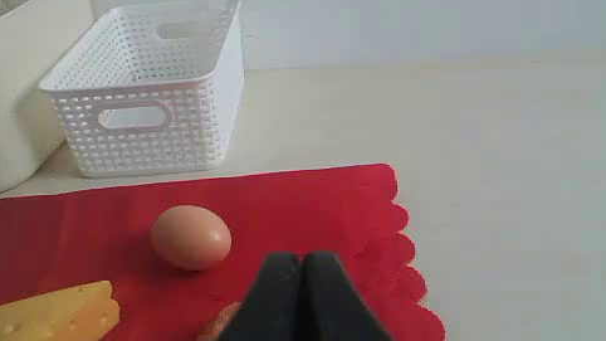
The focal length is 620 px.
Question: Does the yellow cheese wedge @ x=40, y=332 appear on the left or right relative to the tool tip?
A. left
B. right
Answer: A.

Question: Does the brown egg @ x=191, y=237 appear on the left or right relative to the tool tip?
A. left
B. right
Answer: A.

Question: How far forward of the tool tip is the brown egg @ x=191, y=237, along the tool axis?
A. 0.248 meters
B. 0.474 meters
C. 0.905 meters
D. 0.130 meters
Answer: A.

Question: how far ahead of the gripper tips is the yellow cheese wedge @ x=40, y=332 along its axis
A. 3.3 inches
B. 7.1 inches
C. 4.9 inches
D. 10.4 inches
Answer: B.

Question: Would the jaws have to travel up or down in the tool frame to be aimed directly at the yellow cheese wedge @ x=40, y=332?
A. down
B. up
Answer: A.

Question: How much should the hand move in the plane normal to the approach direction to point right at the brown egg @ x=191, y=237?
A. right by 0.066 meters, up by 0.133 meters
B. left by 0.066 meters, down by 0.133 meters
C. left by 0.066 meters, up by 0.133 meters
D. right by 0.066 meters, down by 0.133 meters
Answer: B.

